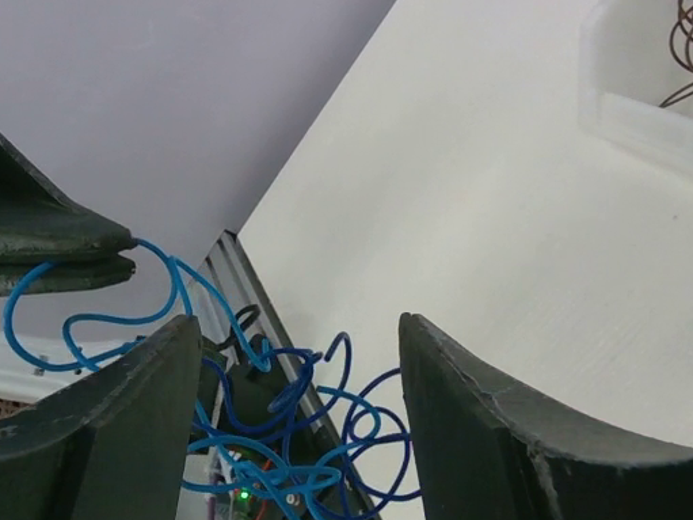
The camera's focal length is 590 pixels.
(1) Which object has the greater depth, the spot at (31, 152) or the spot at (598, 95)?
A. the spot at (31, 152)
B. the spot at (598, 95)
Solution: A
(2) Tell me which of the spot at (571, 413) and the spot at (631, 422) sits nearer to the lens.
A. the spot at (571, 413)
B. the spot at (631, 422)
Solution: A
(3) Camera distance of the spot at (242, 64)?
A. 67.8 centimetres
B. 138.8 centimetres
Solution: A
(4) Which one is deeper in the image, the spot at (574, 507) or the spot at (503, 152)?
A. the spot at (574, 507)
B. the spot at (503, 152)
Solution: B
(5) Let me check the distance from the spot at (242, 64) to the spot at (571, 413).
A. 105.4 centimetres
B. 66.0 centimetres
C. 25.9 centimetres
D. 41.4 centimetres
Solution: B
